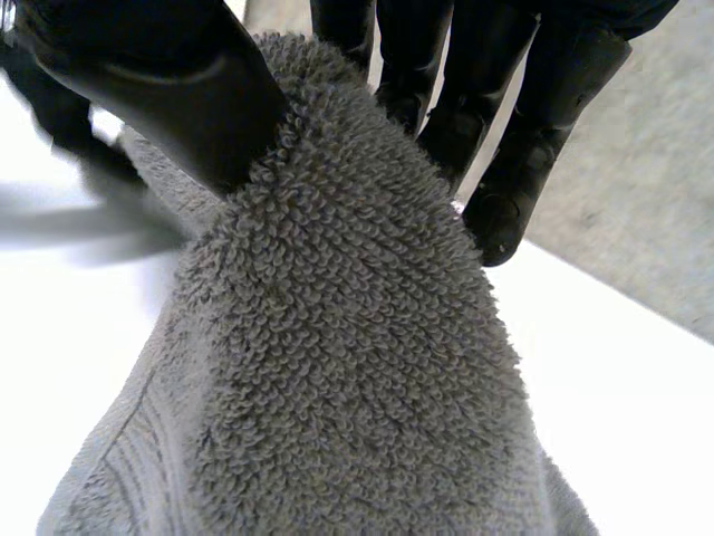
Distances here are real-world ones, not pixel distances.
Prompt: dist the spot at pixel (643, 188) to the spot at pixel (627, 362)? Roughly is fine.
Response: Roughly 0.24 m in a straight line.

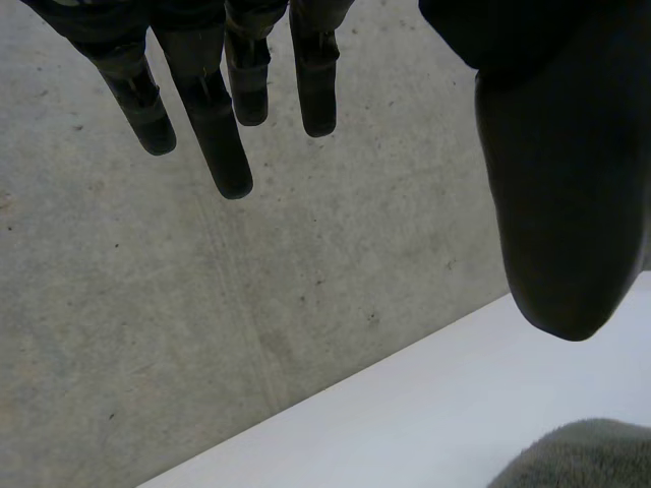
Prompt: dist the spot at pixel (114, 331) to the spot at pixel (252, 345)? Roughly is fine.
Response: Roughly 0.19 m in a straight line.

